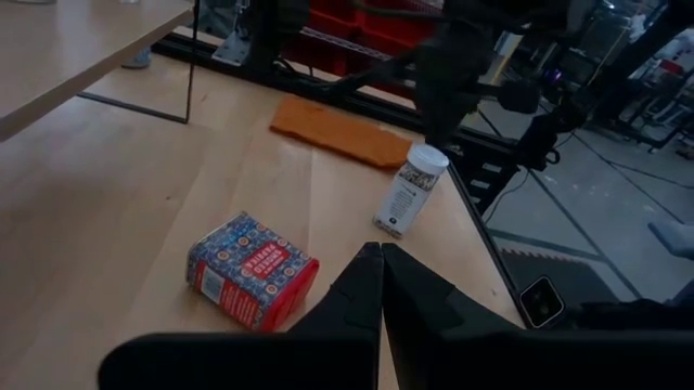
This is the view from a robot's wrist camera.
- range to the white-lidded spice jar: 14.6 inches
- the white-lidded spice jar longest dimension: 4.3 inches
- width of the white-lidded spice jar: 1.6 inches
